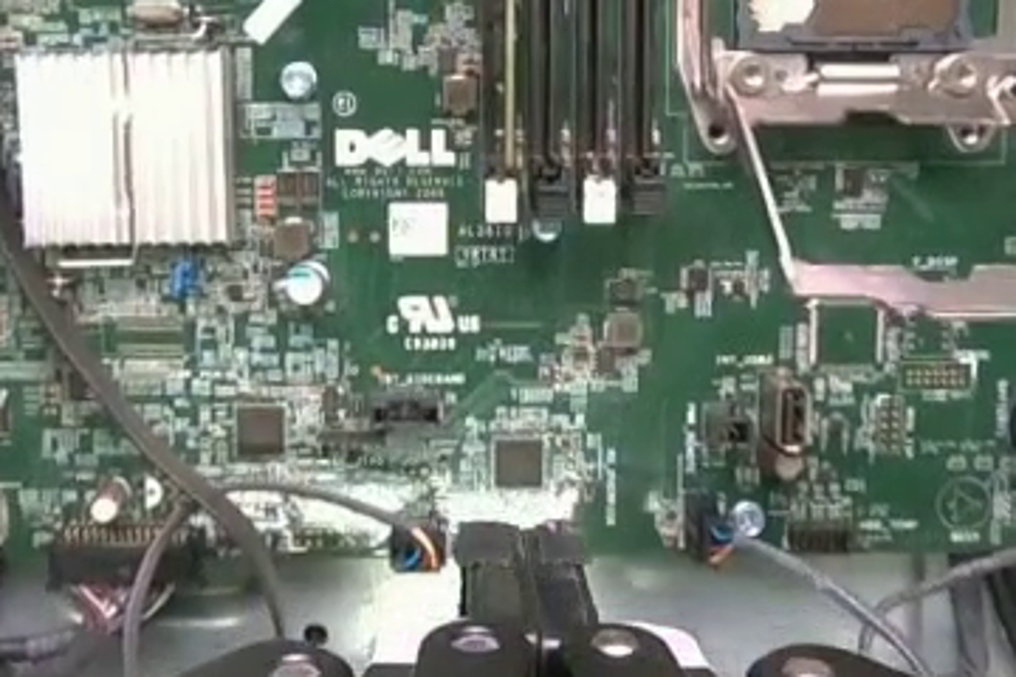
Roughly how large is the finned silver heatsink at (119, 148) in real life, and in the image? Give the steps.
Real span ≈ 4.5 cm
Edge pixels: (22, 150), (231, 147)
Span in pixels = √((231 − 22)² + (150 − 147)²) = 209 px
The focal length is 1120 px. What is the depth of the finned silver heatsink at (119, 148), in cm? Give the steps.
Distance = focal length × real span ÷ span in pixels = 1120 × 4.5 ÷ 209 = 24.1 cm
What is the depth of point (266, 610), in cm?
25.9
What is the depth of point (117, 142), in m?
0.239
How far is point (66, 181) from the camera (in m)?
0.239
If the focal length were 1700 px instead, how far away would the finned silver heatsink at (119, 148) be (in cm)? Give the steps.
Distance = focal length × real span ÷ span in pixels = 1700 × 4.5 ÷ 209 = 36.6 cm
